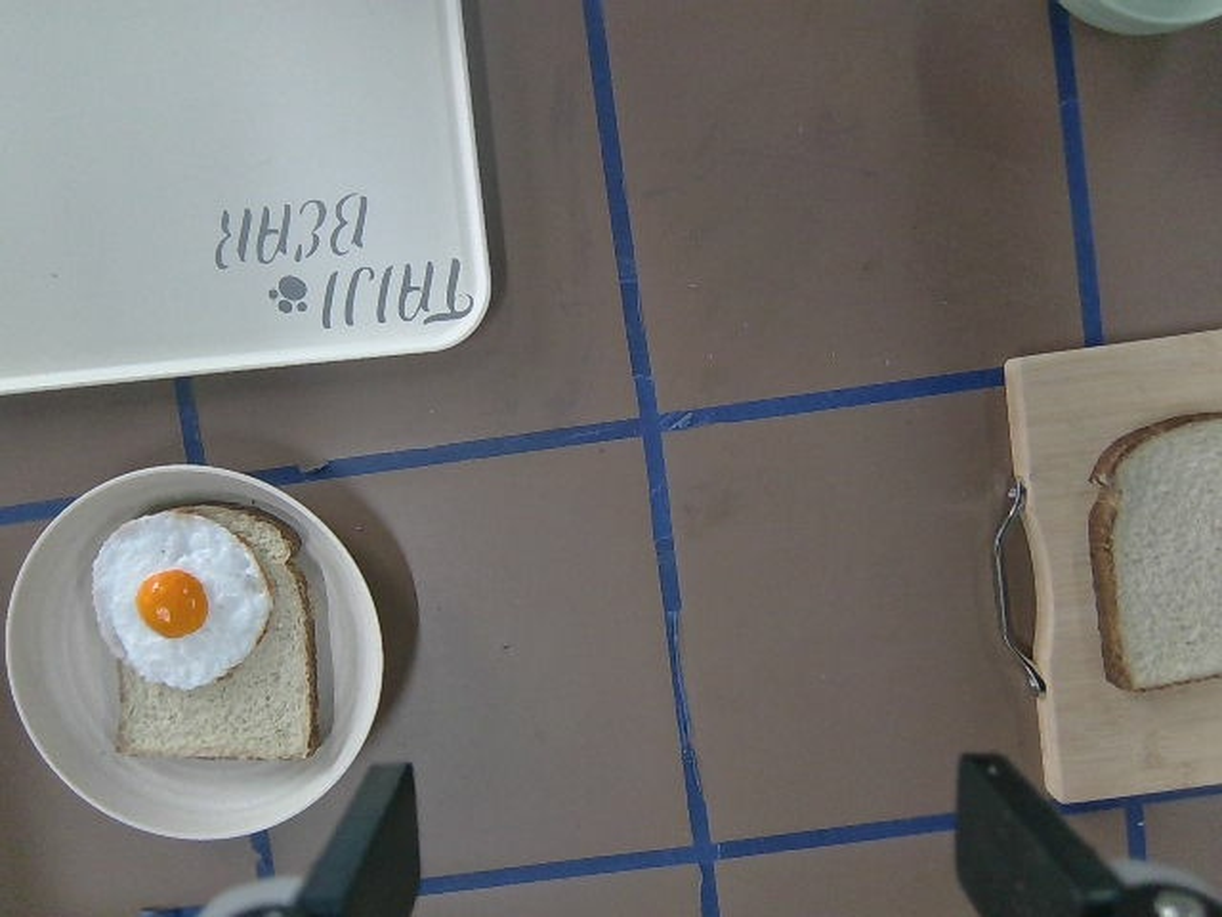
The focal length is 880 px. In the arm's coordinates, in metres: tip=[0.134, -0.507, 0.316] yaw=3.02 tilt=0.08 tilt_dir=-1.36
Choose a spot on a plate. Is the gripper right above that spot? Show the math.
Plate: pixel (62, 667)
Where the gripper would land: (654, 555)
Gap right in the picture ≈ -0.319 m
Gap up in the picture ≈ -0.056 m
Picture right, in the arm's axes = (cos(yaw), sin(yaw)) = (cos(3.02), sin(3.02)) = (-0.993, 0.121)
Picture up, in the arm's axes = (-sin(yaw), cos(yaw)) = (-0.121, -0.993)
Move = gap right * picture right + gap up * picture up = -0.319 * (-0.993, 0.121) + (-0.056) * (-0.121, -0.993) = (0.324, 0.017) m
Target = tip + move = (0.134, -0.507) + (0.324, 0.017) = (0.458, -0.490) m
Distance to move = sqrt(0.324^2 + 0.017^2) = 0.324 m
Lined up (within 0.02 m)? 0.324 >= 0.02, so no
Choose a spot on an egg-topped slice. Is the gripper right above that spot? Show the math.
Egg-topped slice: pixel (180, 587)
Where the gripper would land: (654, 555)
Gap right in the picture ≈ -0.242 m
Gap up in the picture ≈ -0.010 m
Picture right, in the arm's axes = (cos(yaw), sin(yaw)) = (cos(3.02), sin(3.02)) = (-0.993, 0.121)
Picture up, in the arm's axes = (-sin(yaw), cos(yaw)) = (-0.121, -0.993)
Move = gap right * picture right + gap up * picture up = -0.242 * (-0.993, 0.121) + (-0.010) * (-0.121, -0.993) = (0.242, -0.019) m
Target = tip + move = (0.134, -0.507) + (0.242, -0.019) = (0.376, -0.526) m
Distance to move = sqrt(0.242^2 + (-0.019)^2) = 0.243 m
Lined up (within 0.02 m)? 0.243 >= 0.02, so no
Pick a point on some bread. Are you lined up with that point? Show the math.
Bread: pixel (1156, 514)
Where the gripper would land: (654, 555)
Gap right in the picture ≈ 0.253 m
Gap up in the picture ≈ 0.021 m
Picture right, in the arm's axes = (cos(yaw), sin(yaw)) = (cos(3.02), sin(3.02)) = (-0.993, 0.121)
Picture up, in the arm's axes = (-sin(yaw), cos(yaw)) = (-0.121, -0.993)
Move = gap right * picture right + gap up * picture up = 0.253 * (-0.993, 0.121) + 0.021 * (-0.121, -0.993) = (-0.254, 0.010) m
Target = tip + move = (0.134, -0.507) + (-0.254, 0.010) = (-0.120, -0.497) m
Distance to move = sqrt((-0.254)^2 + 0.010^2) = 0.254 m
Lined up (within 0.02 m)? 0.254 >= 0.02, so no
